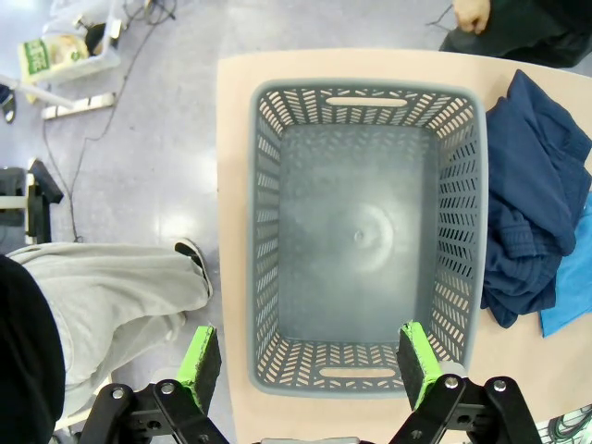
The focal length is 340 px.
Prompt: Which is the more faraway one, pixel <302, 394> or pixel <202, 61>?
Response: pixel <202, 61>

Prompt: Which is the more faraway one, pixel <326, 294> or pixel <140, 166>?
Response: pixel <140, 166>

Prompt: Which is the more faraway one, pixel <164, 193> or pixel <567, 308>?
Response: pixel <164, 193>

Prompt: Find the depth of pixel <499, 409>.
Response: 7.6 centimeters

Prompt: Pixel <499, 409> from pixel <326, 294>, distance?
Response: 34.2 centimeters

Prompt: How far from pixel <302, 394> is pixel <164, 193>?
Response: 119.8 centimeters

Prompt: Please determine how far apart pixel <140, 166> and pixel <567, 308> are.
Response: 148.7 centimeters

